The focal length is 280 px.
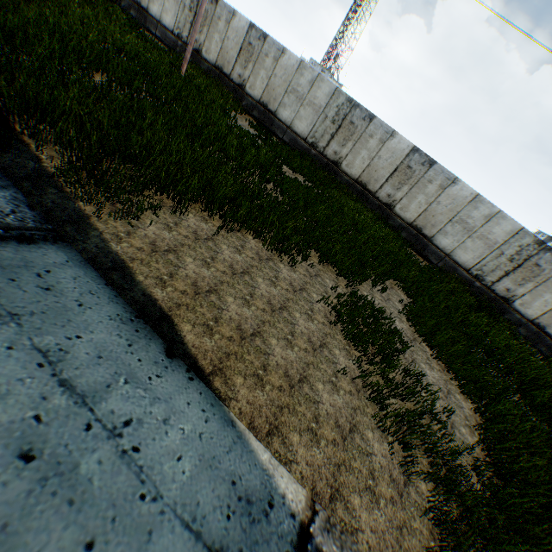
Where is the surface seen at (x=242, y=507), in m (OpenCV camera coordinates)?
(-0.30, 2.08, 2.47)

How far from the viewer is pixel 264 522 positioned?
2.50m

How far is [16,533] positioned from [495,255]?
55.5 ft

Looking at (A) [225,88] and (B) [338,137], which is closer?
(B) [338,137]

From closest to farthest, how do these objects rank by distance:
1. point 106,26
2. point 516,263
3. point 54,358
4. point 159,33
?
point 54,358, point 106,26, point 516,263, point 159,33

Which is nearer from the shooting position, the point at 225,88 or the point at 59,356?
the point at 59,356

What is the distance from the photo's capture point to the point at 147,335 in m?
3.35

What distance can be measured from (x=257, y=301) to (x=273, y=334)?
69 cm

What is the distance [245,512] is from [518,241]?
15.8 m

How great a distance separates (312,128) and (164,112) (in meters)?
8.94

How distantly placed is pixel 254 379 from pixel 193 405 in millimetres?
973

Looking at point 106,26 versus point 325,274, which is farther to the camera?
point 106,26

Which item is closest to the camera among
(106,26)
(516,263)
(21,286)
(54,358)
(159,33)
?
(54,358)

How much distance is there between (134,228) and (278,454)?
3.97 m

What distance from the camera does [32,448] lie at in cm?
184

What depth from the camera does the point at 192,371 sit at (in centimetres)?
337

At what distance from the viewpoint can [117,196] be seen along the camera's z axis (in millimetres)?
4582

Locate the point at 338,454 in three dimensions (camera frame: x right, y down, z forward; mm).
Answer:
(828, 2358, 3654)

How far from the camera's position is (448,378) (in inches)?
268

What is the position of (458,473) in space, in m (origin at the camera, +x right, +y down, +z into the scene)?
(2.74, 2.98, 4.15)

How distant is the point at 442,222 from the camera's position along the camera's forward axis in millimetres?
13789

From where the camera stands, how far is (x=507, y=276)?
1327cm

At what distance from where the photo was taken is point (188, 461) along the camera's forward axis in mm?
2471
